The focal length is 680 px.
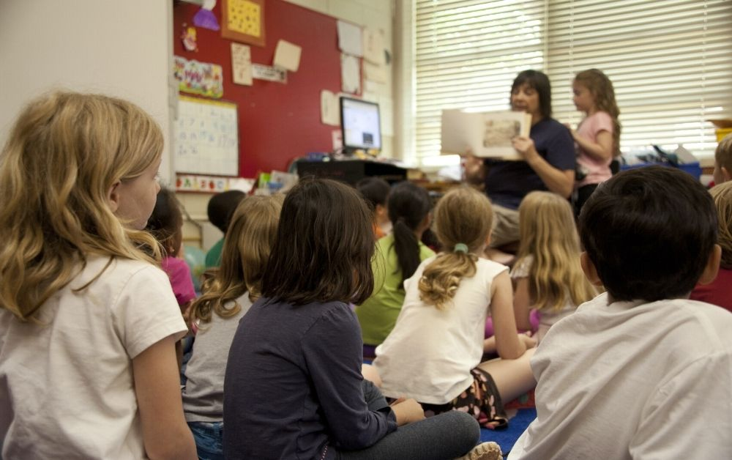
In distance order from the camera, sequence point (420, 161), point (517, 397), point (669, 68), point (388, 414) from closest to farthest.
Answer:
point (388, 414)
point (517, 397)
point (669, 68)
point (420, 161)

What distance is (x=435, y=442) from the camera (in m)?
1.32

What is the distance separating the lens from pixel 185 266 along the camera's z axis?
1817mm

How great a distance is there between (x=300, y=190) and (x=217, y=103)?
290 cm

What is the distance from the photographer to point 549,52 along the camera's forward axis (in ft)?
15.6

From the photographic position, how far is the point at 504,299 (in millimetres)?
1845

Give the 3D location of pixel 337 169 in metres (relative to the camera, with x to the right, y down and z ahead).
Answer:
(-0.17, -0.36, 4.02)

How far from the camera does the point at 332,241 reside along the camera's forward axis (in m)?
1.18

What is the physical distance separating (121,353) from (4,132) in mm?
1755

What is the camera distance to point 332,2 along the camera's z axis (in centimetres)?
475

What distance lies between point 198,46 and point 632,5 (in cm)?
279

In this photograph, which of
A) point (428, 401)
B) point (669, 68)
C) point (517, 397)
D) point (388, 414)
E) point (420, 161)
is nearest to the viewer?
point (388, 414)

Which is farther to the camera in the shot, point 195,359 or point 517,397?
point 517,397

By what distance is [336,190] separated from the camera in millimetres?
1207

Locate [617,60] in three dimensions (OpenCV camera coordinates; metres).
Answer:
(1.67, -1.12, 4.50)

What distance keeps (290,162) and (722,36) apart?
110 inches

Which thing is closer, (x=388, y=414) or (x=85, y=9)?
(x=388, y=414)

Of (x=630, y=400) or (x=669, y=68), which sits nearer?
(x=630, y=400)

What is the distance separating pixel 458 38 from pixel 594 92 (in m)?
1.99

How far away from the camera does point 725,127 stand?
3543 mm

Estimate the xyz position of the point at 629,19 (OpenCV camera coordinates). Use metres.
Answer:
(1.73, -1.38, 4.44)

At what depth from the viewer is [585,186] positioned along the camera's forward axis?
3.20m

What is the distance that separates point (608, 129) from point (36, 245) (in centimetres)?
281
